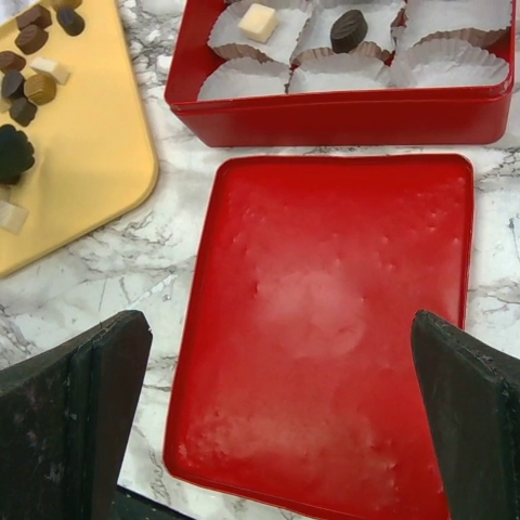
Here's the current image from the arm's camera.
The answer for where the yellow tray at (89, 181) is vertically in the image relative to the chocolate at (350, 27) is down.
When the red box at (398, 116) and the cream cube at (258, 24) are compared, the object farther from the robot's fingertips is the cream cube.
direction to move the cream cube at (258, 24) to reach the yellow tray at (89, 181), left or right: left
In this photo, the way the chocolate at (350, 27) must go, left or right, to reach the cream cube at (258, 24) is left.
